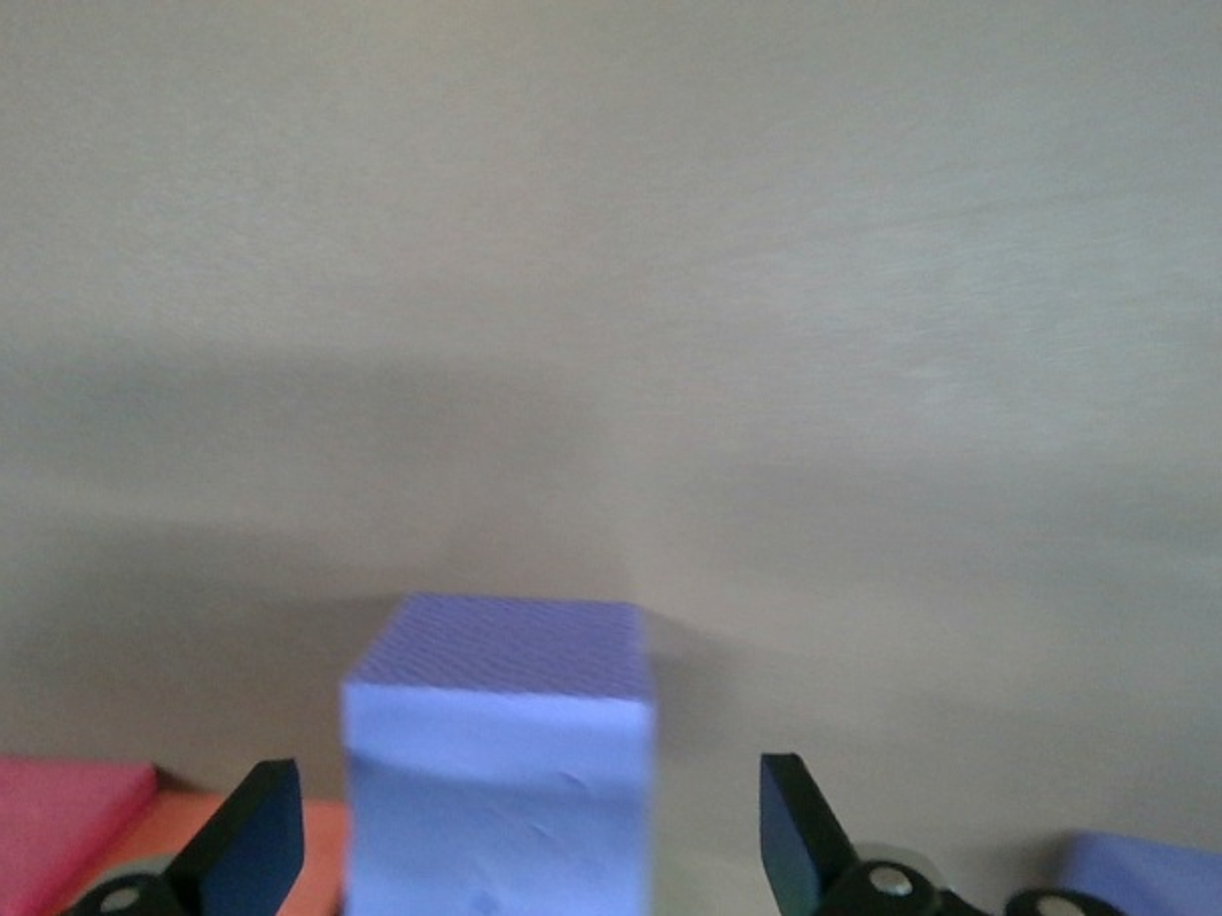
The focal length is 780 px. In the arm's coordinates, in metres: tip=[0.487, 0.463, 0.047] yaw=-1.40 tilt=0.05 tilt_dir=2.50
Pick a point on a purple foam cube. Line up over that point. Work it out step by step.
Purple foam cube: at (500, 715)
Where the gripper would land: (530, 770)
Offset right in the image ≈ -0.004 m
Offset up in the image ≈ 0.018 m
Image right, in the arm's axes = (cos(yaw), sin(yaw)) = (cos(-1.40), sin(-1.40)) = (0.170, -0.985)
Image up, in the arm's axes = (-sin(yaw), cos(yaw)) = (0.985, 0.170)
Move = offset right · image right + offset up · image up = -0.004 · (0.170, -0.985) + 0.018 · (0.985, 0.170) = (0.017, 0.007) m
Goal = tip + move = (0.487, 0.463) + (0.017, 0.007) = (0.504, 0.470) m
Distance to move = √(0.017² + 0.007²) = 0.018 m
Lined up already (within 0.02 m)? 0.018 < 0.02, so yes
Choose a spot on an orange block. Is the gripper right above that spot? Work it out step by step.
Orange block: at (325, 830)
Where the gripper would land: (530, 770)
Offset right in the image ≈ -0.061 m
Offset up in the image ≈ -0.040 m
Image right, in the arm's axes = (cos(yaw), sin(yaw)) = (cos(-1.40), sin(-1.40)) = (0.170, -0.985)
Image up, in the arm's axes = (-sin(yaw), cos(yaw)) = (0.985, 0.170)
Move = offset right · image right + offset up · image up = -0.061 · (0.170, -0.985) + (-0.040) · (0.985, 0.170) = (-0.050, 0.053) m
Goal = tip + move = (0.487, 0.463) + (-0.050, 0.053) = (0.437, 0.516) m
Distance to move = √((-0.050)² + 0.053²) = 0.073 m
Lined up (within 0.02 m)? 0.073 ≥ 0.02, so no
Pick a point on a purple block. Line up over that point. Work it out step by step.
Purple block: at (1166, 886)
Where the gripper would land: (530, 770)
Offset right in the image ≈ 0.160 m
Offset up in the image ≈ -0.050 m
Image right, in the arm's axes = (cos(yaw), sin(yaw)) = (cos(-1.40), sin(-1.40)) = (0.170, -0.985)
Image up, in the arm's axes = (-sin(yaw), cos(yaw)) = (0.985, 0.170)
Move = offset right · image right + offset up · image up = 0.160 · (0.170, -0.985) + (-0.050) · (0.985, 0.170) = (-0.022, -0.166) m
Goal = tip + move = (0.487, 0.463) + (-0.022, -0.166) = (0.465, 0.297) m
Distance to move = √((-0.022)² + (-0.166)²) = 0.167 m
Lined up already (within 0.02 m)? 0.167 ≥ 0.02, so no
